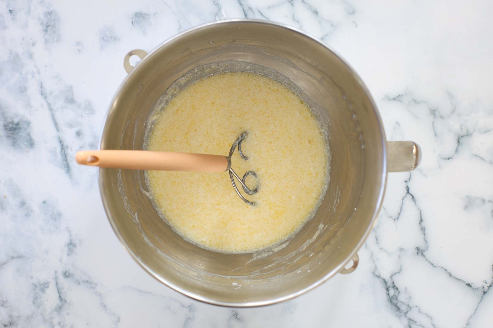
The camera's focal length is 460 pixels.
Question: Of the stainless steel mixing bowl and the tan handle of utensil at (154,160), which has the smaller depth?
Answer: The tan handle of utensil is closer to the camera.

Question: is the bowl handle at (403,156) closer than 300 mm to the camera
Write 1 for yes and 0 for no.
Answer: 0

Question: distance from camera to the point at (442,236)? I need it in millimeters.
Answer: 497 mm, roughly.

Question: What distance is the point at (277,183) from the camera at? I need it in millimeters.
Answer: 481 mm, roughly.

Question: Using depth, how far is the tan handle of utensil at (154,160) from the bowl handle at (403,156)? I need it in millimeters.
Answer: Best guess: 207 mm.

